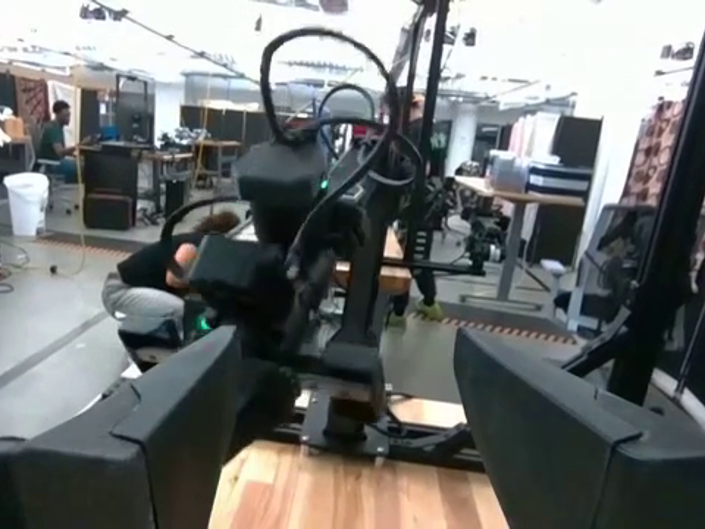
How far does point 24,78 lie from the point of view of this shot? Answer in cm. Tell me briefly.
Point 24,78 appears at a camera distance of 453.3 centimetres.
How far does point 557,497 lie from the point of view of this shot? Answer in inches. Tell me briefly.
The range from the camera to point 557,497 is 2.9 inches.
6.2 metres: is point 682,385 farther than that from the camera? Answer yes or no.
no
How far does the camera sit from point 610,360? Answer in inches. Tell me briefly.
Point 610,360 lies at roughly 25.5 inches from the camera.
